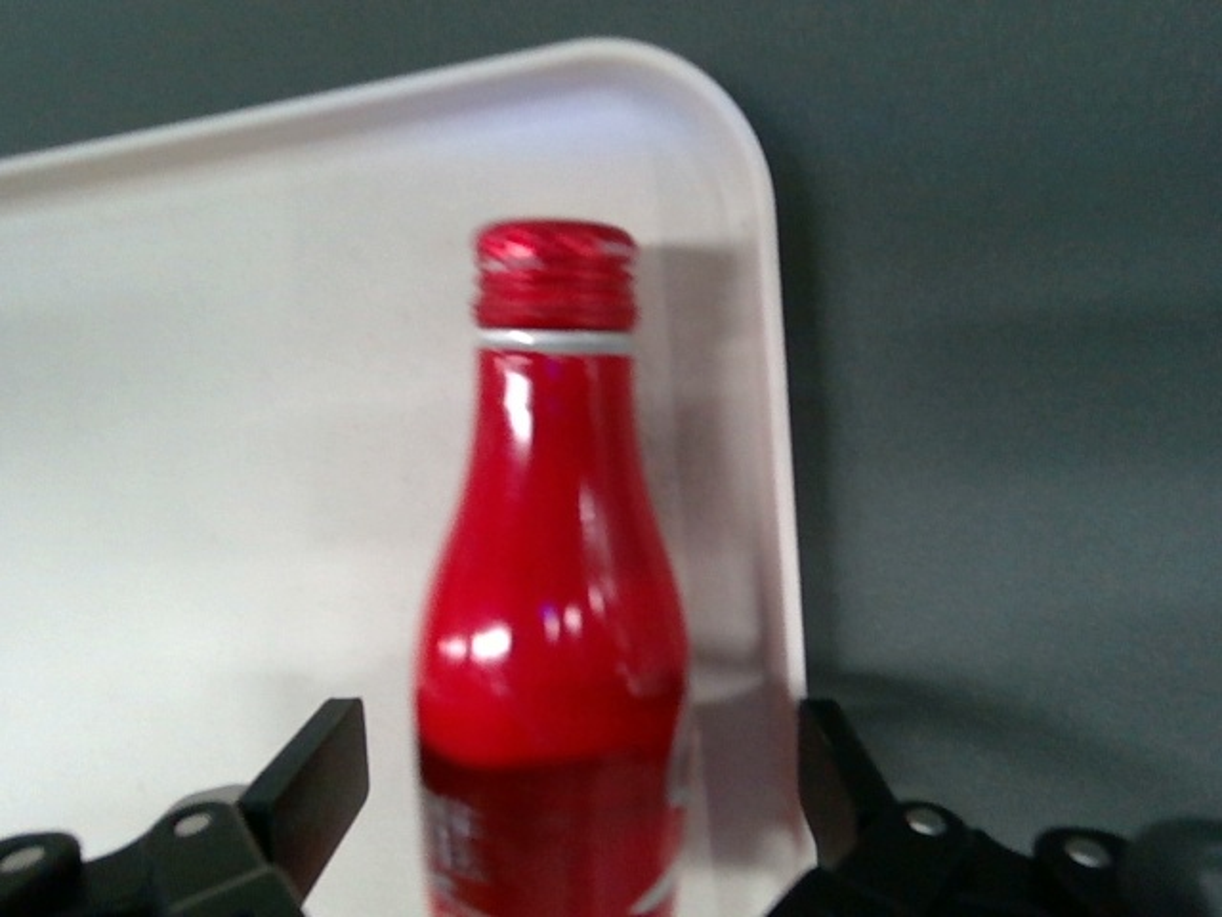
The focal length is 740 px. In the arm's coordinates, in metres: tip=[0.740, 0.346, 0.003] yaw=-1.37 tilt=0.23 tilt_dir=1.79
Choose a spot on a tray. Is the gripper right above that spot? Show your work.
Tray: at (231, 440)
Going straight down, the gripper lands at: (573, 712)
Offset right in the picture ≈ -0.096 m
Offset up in the picture ≈ 0.055 m
Picture right, in the arm's axes = (cos(yaw), sin(yaw)) = (cos(-1.37), sin(-1.37)) = (0.199, -0.980)
Picture up, in the arm's axes = (-sin(yaw), cos(yaw)) = (0.980, 0.199)
Move = offset right * picture right + offset up * picture up = -0.096 * (0.199, -0.980) + 0.055 * (0.980, 0.199) = (0.035, 0.105) m
New position = tip + move = (0.740, 0.346) + (0.035, 0.105) = (0.775, 0.451) m
Length of the move = sqrt(0.035^2 + 0.105^2) = 0.111 m
Lined up (within 0.02 m)? 0.111 >= 0.02, so no
